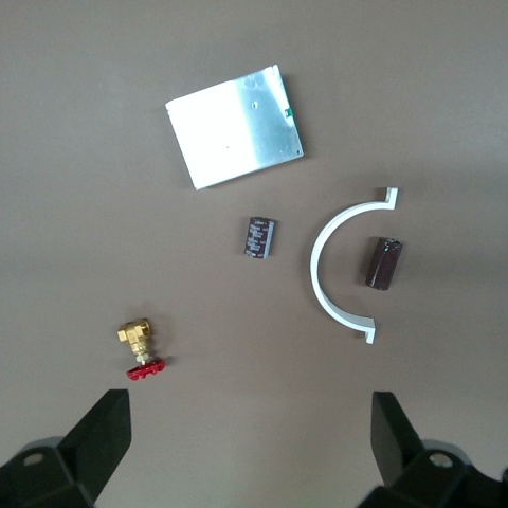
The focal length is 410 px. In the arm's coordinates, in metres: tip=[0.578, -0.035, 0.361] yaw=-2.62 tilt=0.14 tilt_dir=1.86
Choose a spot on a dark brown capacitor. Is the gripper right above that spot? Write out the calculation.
Dark brown capacitor: at (382, 262)
Spot straight below the gripper: (277, 241)
Gap right in the image ≈ 0.128 m
Gap up in the image ≈ -0.023 m
Image right, in the arm's axes = (cos(yaw), sin(yaw)) = (cos(-2.62), sin(-2.62)) = (-0.867, -0.498)
Image up, in the arm's axes = (-sin(yaw), cos(yaw)) = (0.498, -0.867)
Move = gap right × image right + gap up × image up = 0.128 × (-0.867, -0.498) + (-0.023) × (0.498, -0.867) = (-0.122, -0.044) m
Goal = tip + move = (0.578, -0.035) + (-0.122, -0.044) = (0.456, -0.079) m
Length of the move = √((-0.122)² + (-0.044)²) = 0.130 m
Lined up (within 0.02 m)? 0.130 ≥ 0.02, so no
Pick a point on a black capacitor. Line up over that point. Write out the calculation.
Black capacitor: at (259, 236)
Spot straight below the gripper: (277, 241)
Gap right in the image ≈ -0.019 m
Gap up in the image ≈ 0.012 m
Image right, in the arm's axes = (cos(yaw), sin(yaw)) = (cos(-2.62), sin(-2.62)) = (-0.867, -0.498)
Image up, in the arm's axes = (-sin(yaw), cos(yaw)) = (0.498, -0.867)
Move = gap right × image right + gap up × image up = -0.019 × (-0.867, -0.498) + 0.012 × (0.498, -0.867) = (0.022, -0.001) m
Goal = tip + move = (0.578, -0.035) + (0.022, -0.001) = (0.600, -0.036) m
Length of the move = √(0.022² + (-0.001)²) = 0.022 m
Lined up to begin with (within 0.02 m)? 0.022 ≥ 0.02, so no
